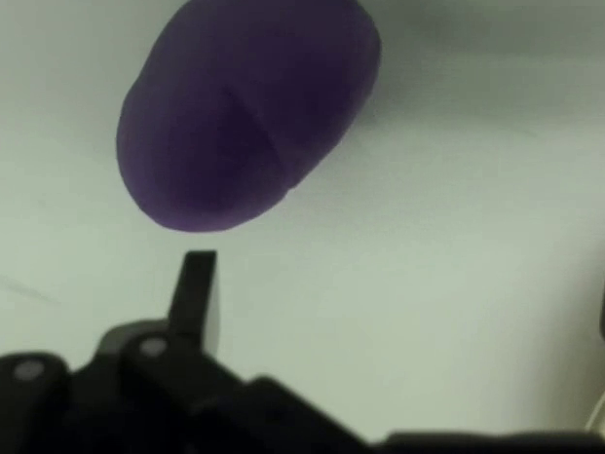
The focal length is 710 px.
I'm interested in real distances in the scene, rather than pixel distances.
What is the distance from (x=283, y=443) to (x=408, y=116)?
0.177 m

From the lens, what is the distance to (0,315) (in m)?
0.287

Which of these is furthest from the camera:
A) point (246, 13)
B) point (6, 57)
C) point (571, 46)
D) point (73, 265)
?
point (73, 265)

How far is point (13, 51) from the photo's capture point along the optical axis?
0.841 ft

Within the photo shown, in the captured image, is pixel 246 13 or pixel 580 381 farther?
pixel 580 381

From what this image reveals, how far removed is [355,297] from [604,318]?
115 mm

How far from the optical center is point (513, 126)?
24.5cm

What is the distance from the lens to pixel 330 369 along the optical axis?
0.277 metres

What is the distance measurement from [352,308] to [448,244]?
0.043m

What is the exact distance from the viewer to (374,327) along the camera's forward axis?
27.0 centimetres

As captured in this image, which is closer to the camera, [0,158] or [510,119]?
[510,119]

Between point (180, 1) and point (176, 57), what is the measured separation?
6.6 cm

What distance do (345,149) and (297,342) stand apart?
0.077 m

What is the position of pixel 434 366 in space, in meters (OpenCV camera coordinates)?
(0.048, 0.052, 0.271)

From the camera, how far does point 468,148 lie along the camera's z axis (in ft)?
0.817

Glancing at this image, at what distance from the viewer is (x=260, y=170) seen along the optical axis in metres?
0.189

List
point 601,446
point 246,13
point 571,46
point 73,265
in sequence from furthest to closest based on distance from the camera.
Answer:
point 73,265 → point 571,46 → point 246,13 → point 601,446

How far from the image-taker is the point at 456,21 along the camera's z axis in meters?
0.238

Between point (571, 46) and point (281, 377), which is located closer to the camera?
point (571, 46)

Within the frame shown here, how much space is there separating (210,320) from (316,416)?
4.9 cm

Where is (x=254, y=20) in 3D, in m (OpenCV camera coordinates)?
(-0.013, -0.054, 0.185)

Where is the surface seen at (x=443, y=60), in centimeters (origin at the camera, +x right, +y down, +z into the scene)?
(4.8, -5.6, 24.2)

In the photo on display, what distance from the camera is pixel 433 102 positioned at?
246 millimetres
